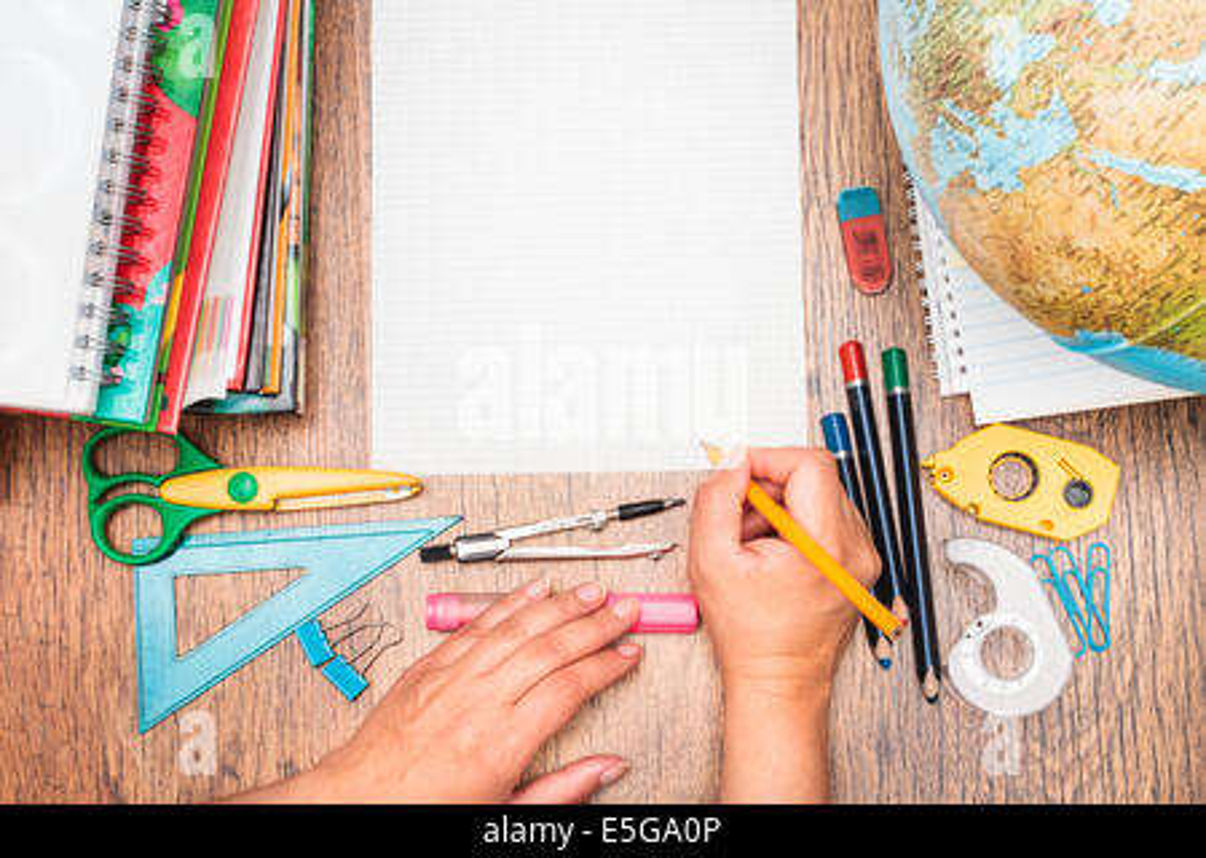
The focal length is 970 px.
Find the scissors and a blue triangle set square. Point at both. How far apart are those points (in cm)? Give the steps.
Scissors: pixel (223, 492), depth ≈ 48.2 cm
Blue triangle set square: pixel (269, 618), depth ≈ 48.2 cm
Gap across the image ≈ 6.6 cm
Depth gap = 48.2 - 48.2 = 0.0 cm
Straight-line distance = √(gap across the image² + depth gap²) = √(6.6² + 0.0²) = 6.6 cm
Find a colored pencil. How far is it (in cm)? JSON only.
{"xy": [912, 521], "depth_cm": 47.0}
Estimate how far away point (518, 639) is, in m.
0.469
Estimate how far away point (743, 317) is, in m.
0.491
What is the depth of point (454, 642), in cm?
47.3
